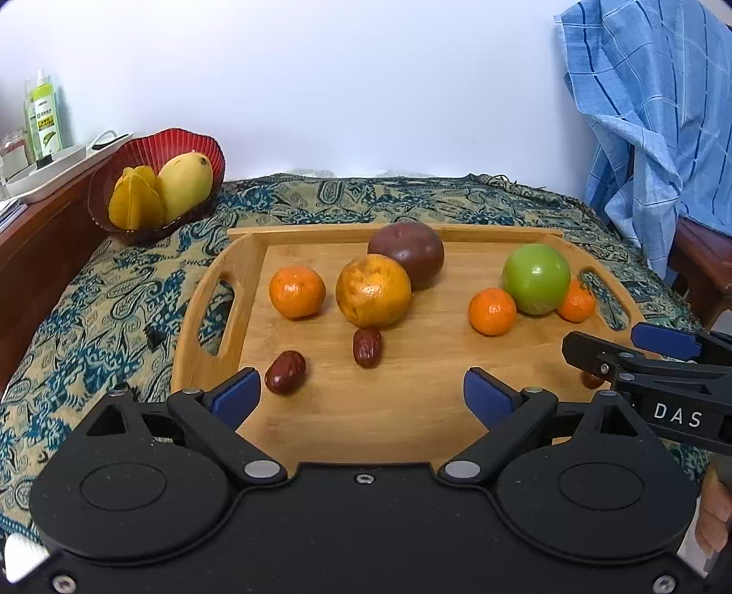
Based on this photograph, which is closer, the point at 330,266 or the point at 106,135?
the point at 330,266

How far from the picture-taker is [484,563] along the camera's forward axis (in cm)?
3.6

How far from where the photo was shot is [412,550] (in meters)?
0.040

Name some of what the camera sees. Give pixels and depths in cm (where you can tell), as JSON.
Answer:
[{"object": "blue checked cloth", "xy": [650, 101]}, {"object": "wooden tray", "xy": [412, 411], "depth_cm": 20.0}, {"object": "mango", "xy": [184, 185], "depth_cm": 37.1}, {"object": "red basket", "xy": [151, 146], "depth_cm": 45.2}, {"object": "green apple", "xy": [536, 279], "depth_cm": 24.0}, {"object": "dark purple fruit", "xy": [406, 254], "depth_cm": 26.7}]

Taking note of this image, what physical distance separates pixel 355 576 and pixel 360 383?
18.1 cm

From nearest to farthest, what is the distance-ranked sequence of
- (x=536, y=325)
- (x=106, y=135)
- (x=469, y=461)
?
(x=469, y=461) < (x=536, y=325) < (x=106, y=135)

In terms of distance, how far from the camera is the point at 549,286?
239 mm

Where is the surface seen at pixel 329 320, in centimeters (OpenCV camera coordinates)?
(-2.6, 2.5, 25.9)

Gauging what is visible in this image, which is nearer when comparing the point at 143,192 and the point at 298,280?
the point at 298,280

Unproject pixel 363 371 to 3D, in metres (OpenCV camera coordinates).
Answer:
(0.000, 0.056, 0.223)

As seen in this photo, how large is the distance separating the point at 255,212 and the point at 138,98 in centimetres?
41.6

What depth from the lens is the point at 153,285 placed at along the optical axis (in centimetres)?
29.4

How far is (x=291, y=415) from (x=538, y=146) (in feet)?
2.341

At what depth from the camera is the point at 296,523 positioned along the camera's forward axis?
4.6 centimetres

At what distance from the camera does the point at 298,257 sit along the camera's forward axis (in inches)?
12.71

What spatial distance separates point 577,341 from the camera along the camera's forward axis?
6.27 inches

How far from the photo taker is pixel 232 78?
50.9cm

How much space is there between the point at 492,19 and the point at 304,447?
720 mm
